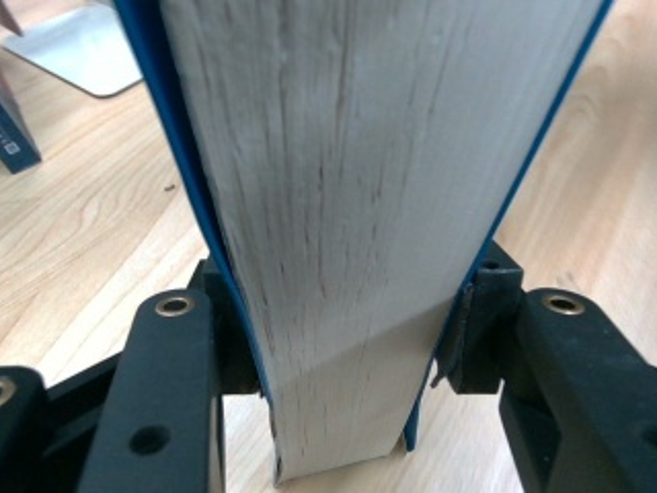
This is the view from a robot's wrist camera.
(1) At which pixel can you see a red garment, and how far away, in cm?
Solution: No red garment in this image
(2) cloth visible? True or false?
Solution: False
